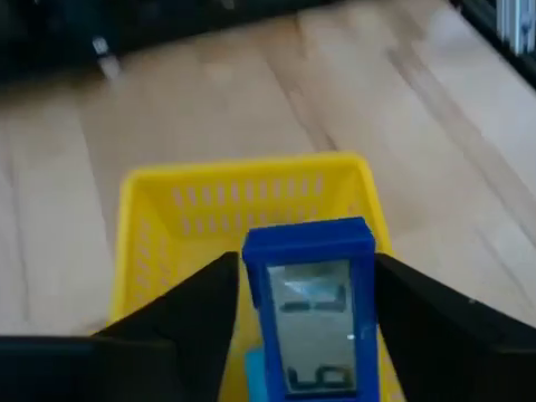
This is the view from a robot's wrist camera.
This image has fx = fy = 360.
[request] Lateral offset, tool tip to the yellow tray seen at x=243, y=195? Answer in a sentence.
[reply] The arm's lateral step to align the jaws with the yellow tray seen at x=243, y=195 is 0.9 inches to the left.
[request] What is the depth value of the yellow tray seen at x=243, y=195? Answer in a sentence.
[reply] By my estimate, the yellow tray seen at x=243, y=195 is 7.1 inches from the camera.
